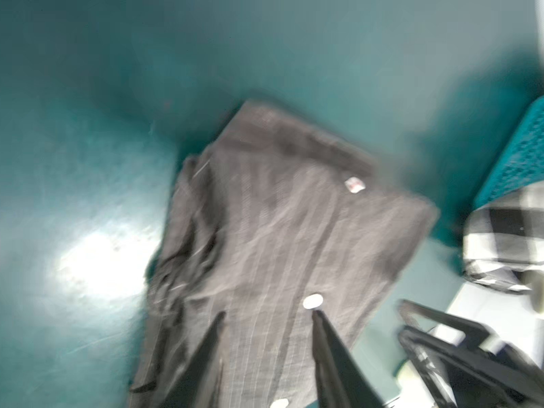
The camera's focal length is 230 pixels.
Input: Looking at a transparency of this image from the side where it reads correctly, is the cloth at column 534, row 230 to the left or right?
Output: Right.
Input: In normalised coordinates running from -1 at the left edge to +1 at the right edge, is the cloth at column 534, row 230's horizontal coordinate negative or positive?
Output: Positive.
